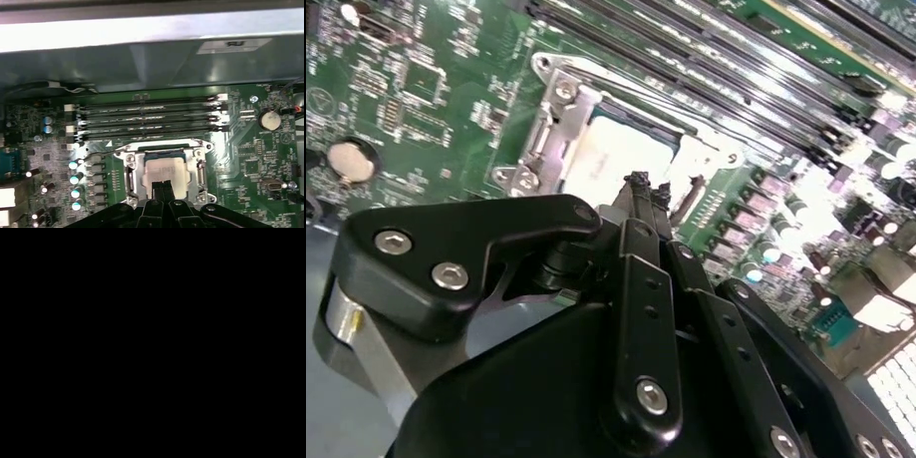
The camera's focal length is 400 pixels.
(1) What depth does the camera see the chip seen at (609,156) at? Give it in centimetres. Answer in a sentence.
Solution: It's 17.7cm away.
(2) Range to the point at (416,62)? Give it in centimetres. Answer in a sentence.
Solution: It's 16.5cm away.
(3) When you look at this picture and think about how far things are from the camera, which would you say is nearer, the point at (911,436) or the point at (820,15)? Answer in a sentence.
Solution: The point at (820,15) is nearer.
(4) How far is the point at (622,109) from where the picture was taken? Give it in centimetres. Answer in a sentence.
Solution: I'd say 17.0cm.
(5) In this picture, how far from the camera is the point at (473,173)? Give it in centimetres. Answer in a sentence.
Solution: It's roughly 19.0cm from the lens.
(6) Tell me the distance from the camera to the point at (549,47). Give it in centimetres. Tell me briefly.
Solution: About 16.2cm from the camera.
(7) Give the depth of the point at (805,240) relative to the camera. Give it in centimetres. Tell me briefly.
Solution: Looks like 20.6cm.
